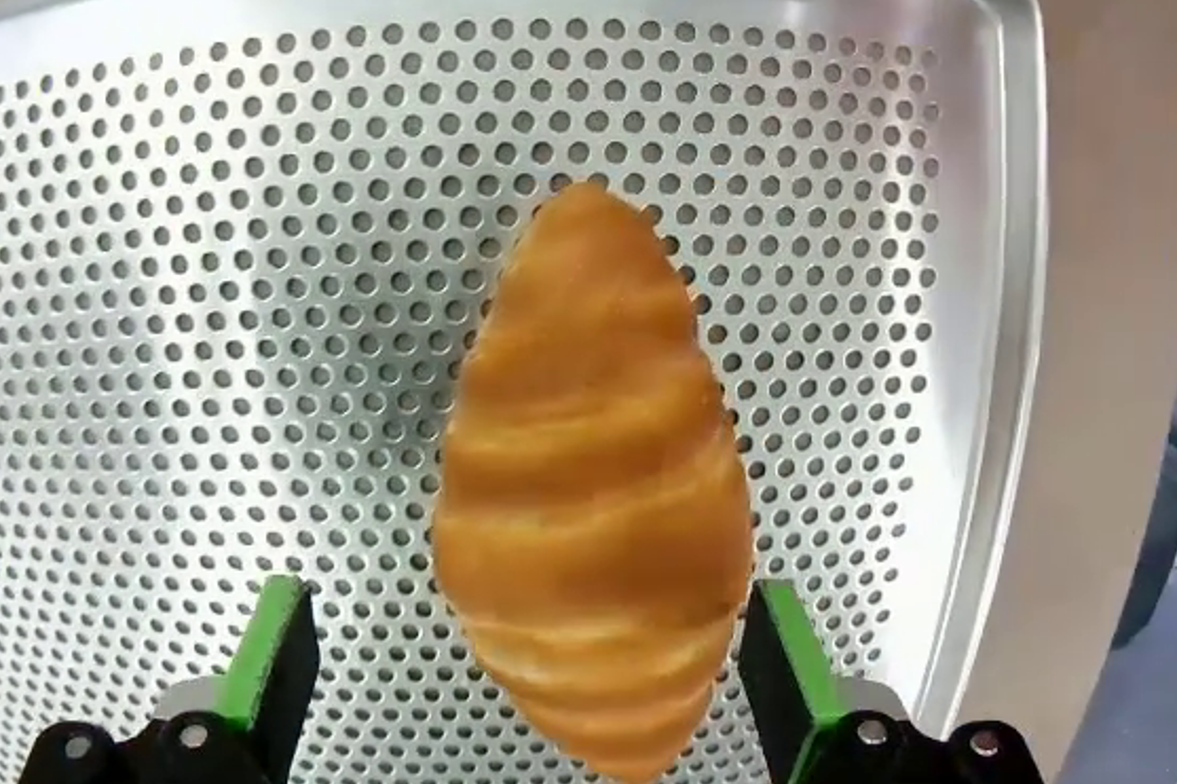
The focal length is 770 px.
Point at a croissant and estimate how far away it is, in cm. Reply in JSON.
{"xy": [594, 512], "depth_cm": 13.9}
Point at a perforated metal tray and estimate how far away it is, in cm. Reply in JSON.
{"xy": [191, 197], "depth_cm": 16.3}
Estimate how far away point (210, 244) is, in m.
0.166
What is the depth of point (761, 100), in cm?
16.4
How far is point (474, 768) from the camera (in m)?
0.207
